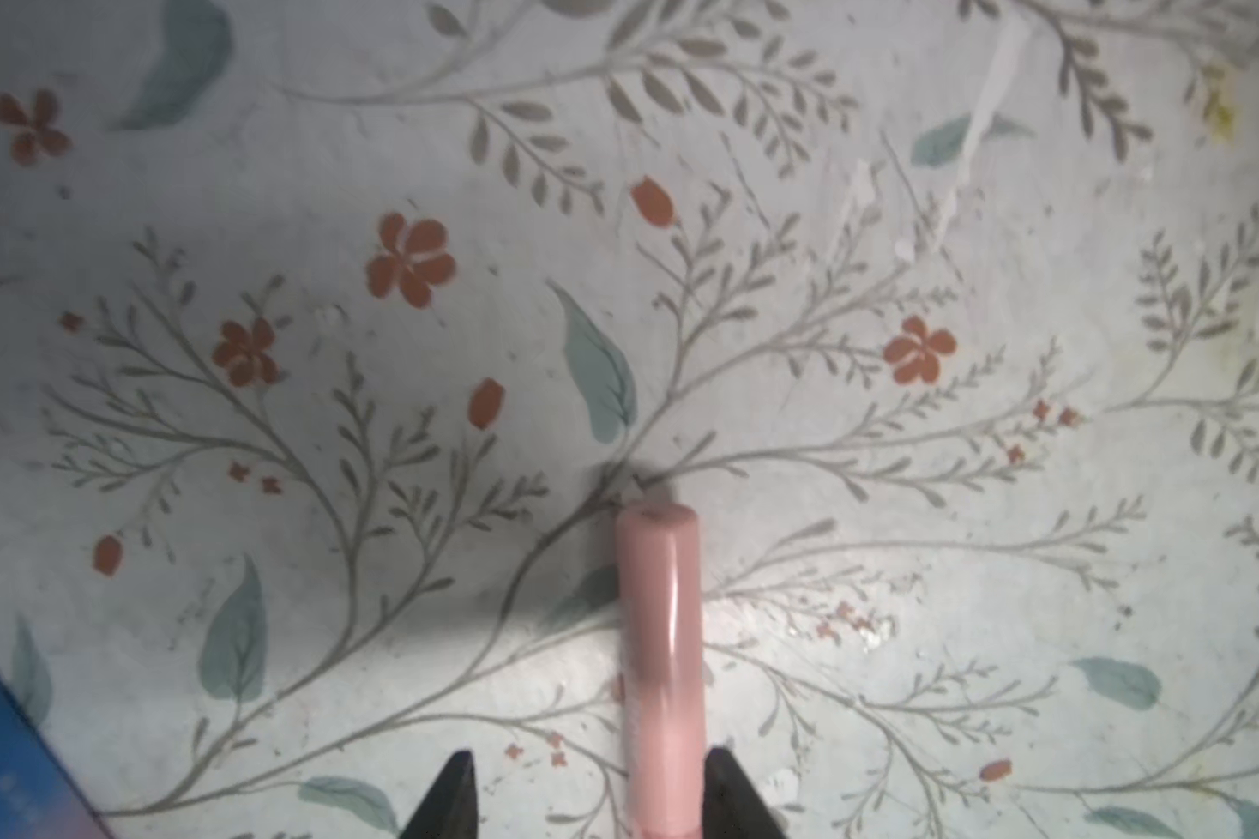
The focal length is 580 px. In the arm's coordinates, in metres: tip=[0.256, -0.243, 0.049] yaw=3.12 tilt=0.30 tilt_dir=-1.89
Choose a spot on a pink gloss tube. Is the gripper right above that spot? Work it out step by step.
Pink gloss tube: pixel (657, 533)
Where the gripper would land: (572, 667)
Error right in the image ≈ 0.016 m
Error up in the image ≈ 0.031 m
Image right, in the arm's axes = (cos(yaw), sin(yaw)) = (cos(3.12), sin(3.12)) = (-1.000, 0.022)
Image up, in the arm's axes = (-sin(yaw), cos(yaw)) = (-0.022, -1.000)
Move = error right × image right + error up × image up = 0.016 × (-1.000, 0.022) + 0.031 × (-0.022, -1.000) = (-0.017, -0.031) m
New position = tip + move = (0.256, -0.243) + (-0.017, -0.031) = (0.239, -0.274) m
Length of the move = √((-0.017)² + (-0.031)²) = 0.035 m
Lined up (within 0.02 m)? 0.035 ≥ 0.02, so no
